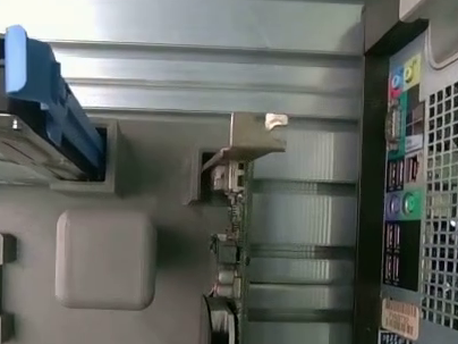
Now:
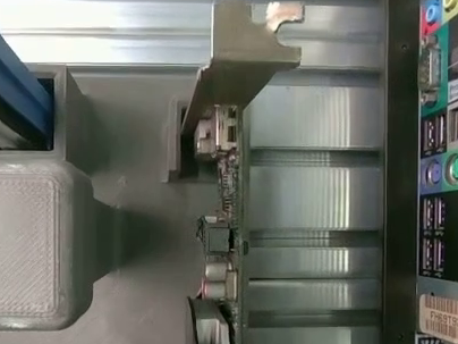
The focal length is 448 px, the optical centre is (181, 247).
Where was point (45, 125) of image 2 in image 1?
[99, 162]
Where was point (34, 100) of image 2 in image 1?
[95, 147]
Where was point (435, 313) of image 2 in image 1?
[393, 314]
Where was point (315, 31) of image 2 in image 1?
[309, 86]
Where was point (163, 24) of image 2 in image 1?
[187, 78]
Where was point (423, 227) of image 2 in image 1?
[386, 246]
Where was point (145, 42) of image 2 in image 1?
[171, 92]
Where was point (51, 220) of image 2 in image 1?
[139, 248]
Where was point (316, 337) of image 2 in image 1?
[302, 330]
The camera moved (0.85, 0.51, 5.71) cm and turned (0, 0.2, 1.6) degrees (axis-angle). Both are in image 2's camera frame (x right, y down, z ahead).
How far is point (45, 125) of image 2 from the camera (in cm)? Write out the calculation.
Match in image 1: (99, 162)
Lens distortion: small
With the camera's turn undone = (99, 162) rotated by (0, -0.2, -1.6) degrees = (95, 164)
Disparity in x = 95 − 45 = 50 px
Pixels from centre = 95 − 181 = -86 px
Depth = (focal length × move right − pixels from centre × move ahead) ÷ disparity = (448 × 0.85 − (-86) × 5.71) ÷ 50 = (380.8 − (-491.06)) ÷ 50 = 871.86 ÷ 50 = 17.4 cm
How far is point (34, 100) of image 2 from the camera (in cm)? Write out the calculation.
Match in image 1: (95, 147)
Lens distortion: small
With the camera's turn undone = (95, 147) rotated by (0, -0.2, -1.6) degrees = (91, 149)
Disparity in x = 91 − 34 = 57 px
Pixels from centre = 91 − 181 = -90 px
Depth = (focal length × move right − pixels from centre × move ahead) ÷ disparity = (448 × 0.85 − (-90) × 5.71) ÷ 57 = (380.8 − (-513.9)) ÷ 57 = 894.7 ÷ 57 = 15.7 cm
